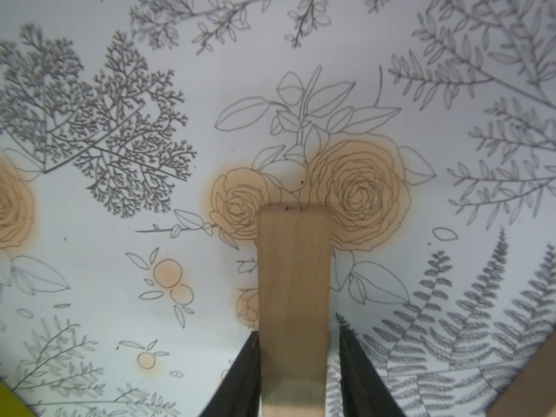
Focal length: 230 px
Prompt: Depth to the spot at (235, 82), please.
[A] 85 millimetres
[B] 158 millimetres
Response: A

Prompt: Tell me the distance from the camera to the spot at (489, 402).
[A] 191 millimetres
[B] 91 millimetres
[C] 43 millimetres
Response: B

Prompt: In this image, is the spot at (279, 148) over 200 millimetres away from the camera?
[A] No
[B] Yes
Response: A

